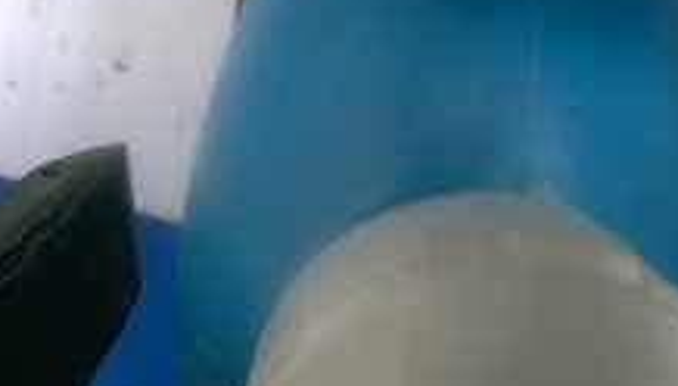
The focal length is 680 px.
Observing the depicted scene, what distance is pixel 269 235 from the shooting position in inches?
2.91

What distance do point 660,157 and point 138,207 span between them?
1.085 feet

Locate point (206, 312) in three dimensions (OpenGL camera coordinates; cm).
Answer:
(-1.6, -1.4, -8.2)

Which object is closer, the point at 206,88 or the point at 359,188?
the point at 359,188

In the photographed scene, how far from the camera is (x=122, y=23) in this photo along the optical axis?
1.095ft

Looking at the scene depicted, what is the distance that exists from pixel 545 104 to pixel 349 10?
0.02m

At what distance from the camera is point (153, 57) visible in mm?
340

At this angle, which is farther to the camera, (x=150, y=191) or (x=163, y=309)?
(x=150, y=191)

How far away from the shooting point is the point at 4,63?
0.34 metres

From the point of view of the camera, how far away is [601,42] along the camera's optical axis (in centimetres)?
6.9

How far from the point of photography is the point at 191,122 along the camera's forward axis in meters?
0.35

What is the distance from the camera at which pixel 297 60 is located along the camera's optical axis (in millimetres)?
89

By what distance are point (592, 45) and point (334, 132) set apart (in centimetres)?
2.8

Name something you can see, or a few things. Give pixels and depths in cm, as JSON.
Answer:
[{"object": "white cap", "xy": [477, 365], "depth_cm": 5.0}]

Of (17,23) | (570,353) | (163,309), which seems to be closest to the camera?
(570,353)

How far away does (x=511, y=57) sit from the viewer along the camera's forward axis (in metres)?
0.07

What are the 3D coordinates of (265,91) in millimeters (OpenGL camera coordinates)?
(-10, 14, -92)
